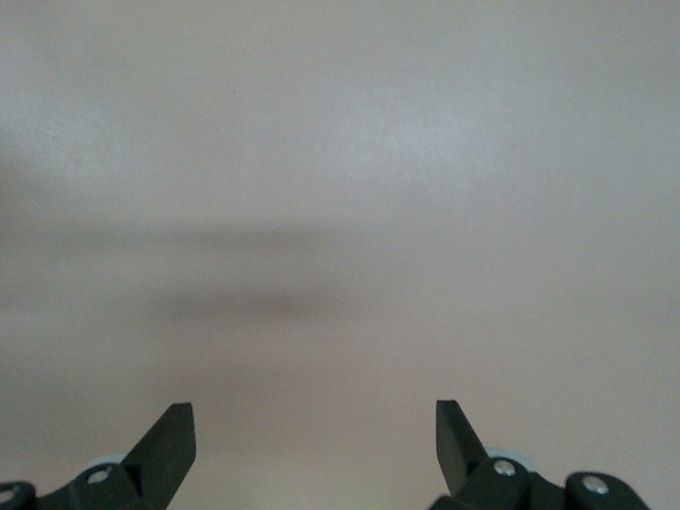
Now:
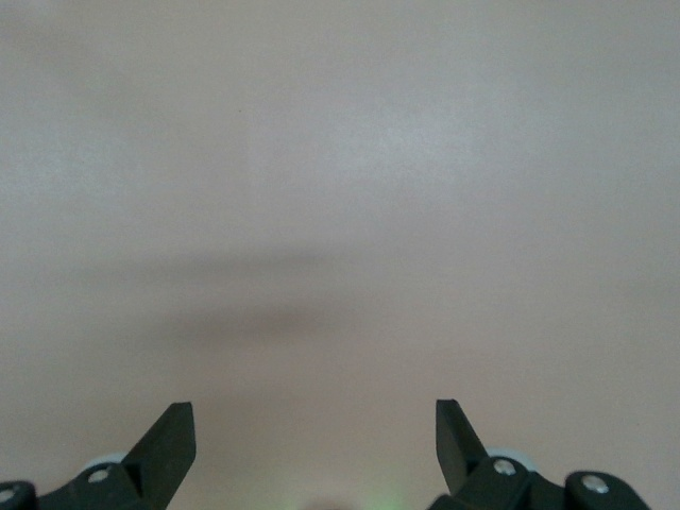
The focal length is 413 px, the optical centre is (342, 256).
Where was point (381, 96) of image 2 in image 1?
[394, 87]
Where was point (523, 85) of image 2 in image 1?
[555, 87]
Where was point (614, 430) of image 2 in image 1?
[618, 472]
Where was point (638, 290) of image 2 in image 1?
[660, 324]
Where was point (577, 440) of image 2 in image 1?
hidden
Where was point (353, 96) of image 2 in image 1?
[362, 84]
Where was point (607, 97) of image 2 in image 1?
[649, 107]
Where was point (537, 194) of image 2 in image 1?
[559, 211]
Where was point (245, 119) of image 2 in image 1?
[238, 102]
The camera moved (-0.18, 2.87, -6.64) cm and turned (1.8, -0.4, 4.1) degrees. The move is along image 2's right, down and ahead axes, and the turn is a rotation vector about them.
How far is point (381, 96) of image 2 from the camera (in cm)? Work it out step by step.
Match in image 1: (394, 87)
Lens distortion: small
Corrected for the turn = (394, 87) rotated by (-1.8, 0.4, -4.1) degrees = (385, 98)
Shift in x = 385 - 381 = 4 px, too small to triangulate
Depth by eye ≈ 59.5 cm
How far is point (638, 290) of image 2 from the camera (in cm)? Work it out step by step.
Match in image 1: (660, 324)
Lens distortion: small
Corrected for the turn = (660, 324) rotated by (-1.8, 0.4, -4.1) degrees = (671, 314)
Shift in x = 671 - 638 = 33 px
Pixels from centre = 671 - 342 = 329 px
Depth = (focal length · move right - pixels from centre · move ahead) / shift = (413 · (-0.18) - 329 · (-6.64)) / 33 = (-74.34 - (-2184.56)) / 33 = 2110.22 / 33 = 63.9 cm
